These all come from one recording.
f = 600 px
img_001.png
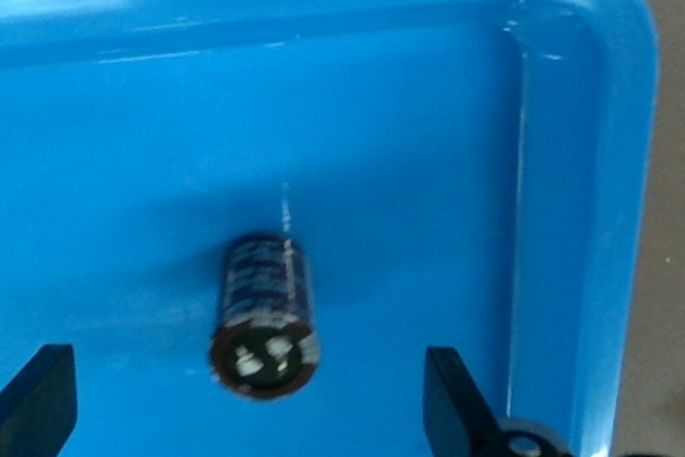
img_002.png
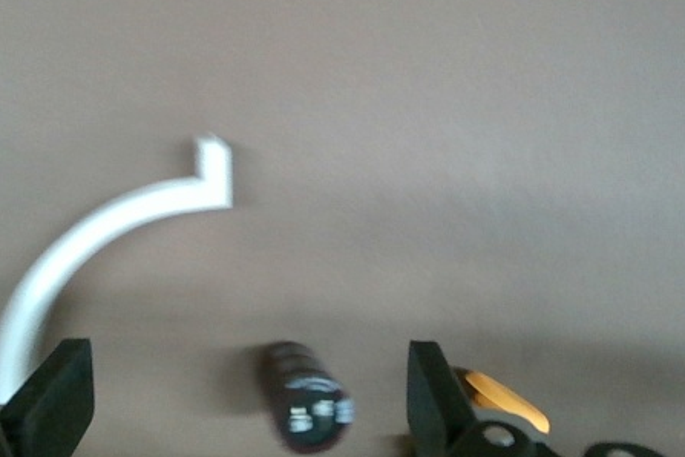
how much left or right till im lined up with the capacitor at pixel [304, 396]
Right: 1.6 centimeters.
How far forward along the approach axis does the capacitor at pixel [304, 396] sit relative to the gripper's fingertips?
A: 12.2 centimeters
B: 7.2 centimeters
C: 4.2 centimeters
C
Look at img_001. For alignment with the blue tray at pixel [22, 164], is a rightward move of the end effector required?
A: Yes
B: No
B
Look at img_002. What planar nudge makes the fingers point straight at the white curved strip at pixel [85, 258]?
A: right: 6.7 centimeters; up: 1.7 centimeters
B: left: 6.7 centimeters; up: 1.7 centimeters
B
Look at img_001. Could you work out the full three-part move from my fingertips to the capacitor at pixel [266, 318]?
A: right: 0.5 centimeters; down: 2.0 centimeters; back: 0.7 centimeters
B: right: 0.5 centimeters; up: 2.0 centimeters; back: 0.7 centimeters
B
